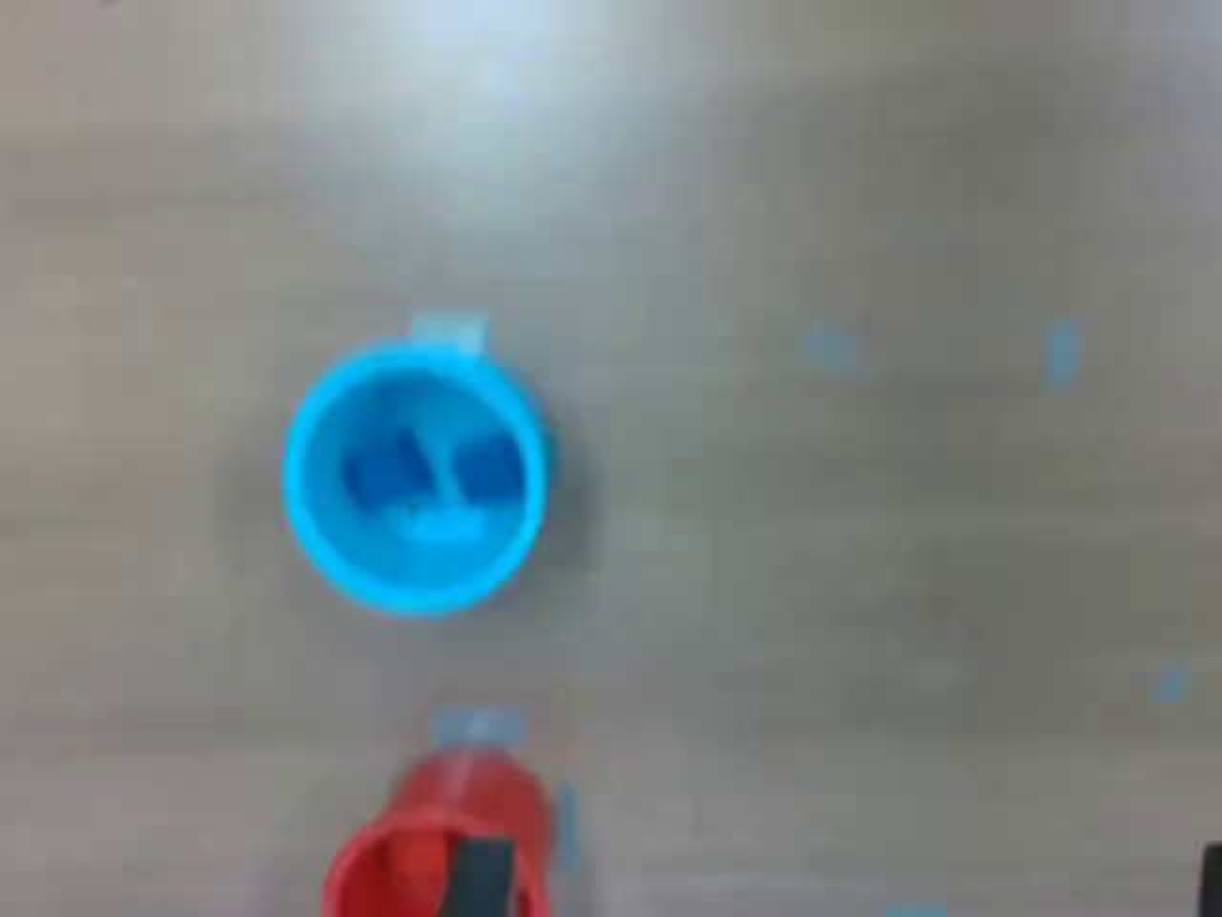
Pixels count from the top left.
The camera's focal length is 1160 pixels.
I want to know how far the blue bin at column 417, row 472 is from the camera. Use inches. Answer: approx. 19 inches
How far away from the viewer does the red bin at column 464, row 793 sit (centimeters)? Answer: approx. 48 centimeters
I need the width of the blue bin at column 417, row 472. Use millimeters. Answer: approx. 100 millimeters
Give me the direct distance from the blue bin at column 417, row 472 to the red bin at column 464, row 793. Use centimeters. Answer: approx. 13 centimeters
